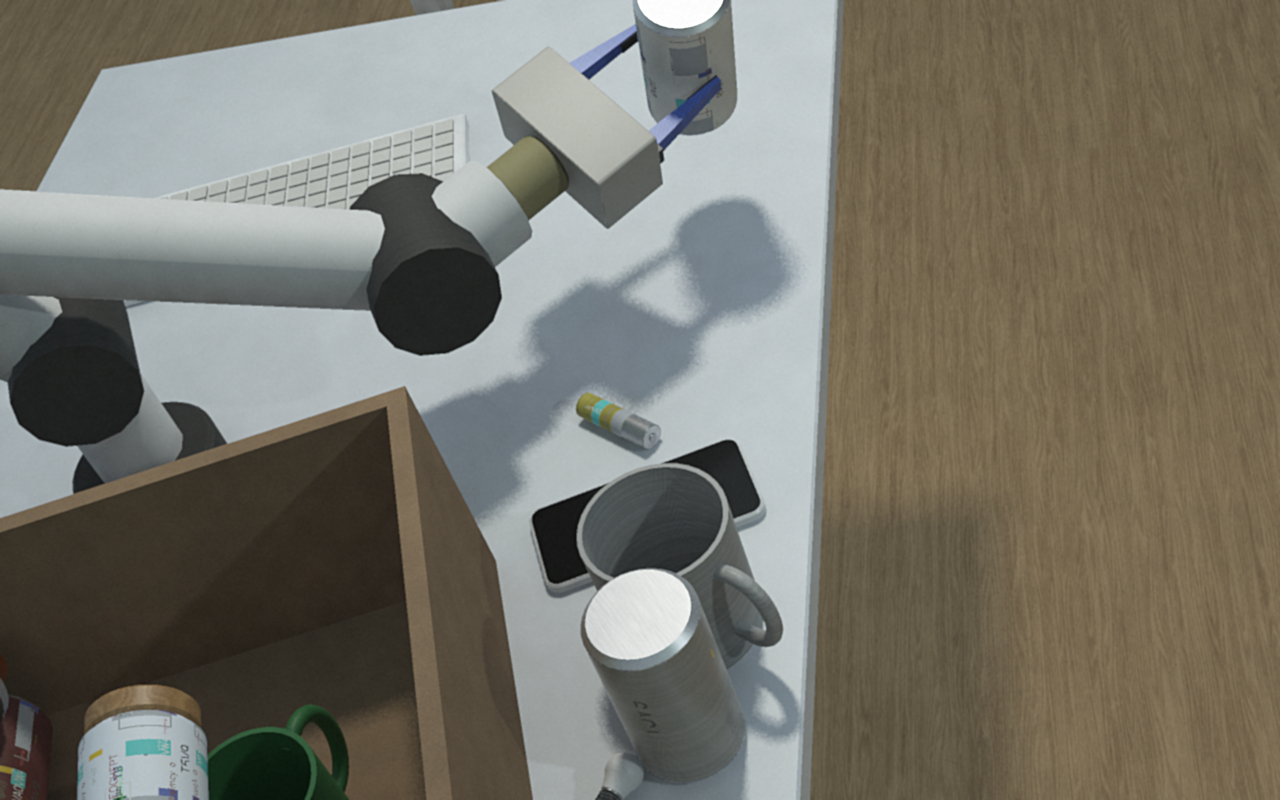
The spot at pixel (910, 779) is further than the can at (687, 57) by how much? 84.2 cm
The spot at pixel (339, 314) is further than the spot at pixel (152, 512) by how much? 32.5 cm
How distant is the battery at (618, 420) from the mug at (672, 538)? 13.0 cm
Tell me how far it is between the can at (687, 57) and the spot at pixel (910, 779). 111.7 cm
